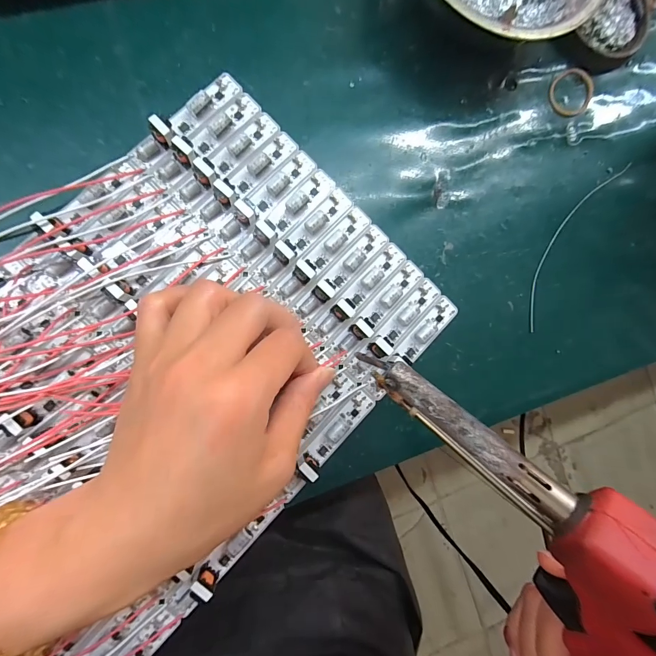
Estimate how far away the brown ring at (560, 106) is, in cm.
23.4
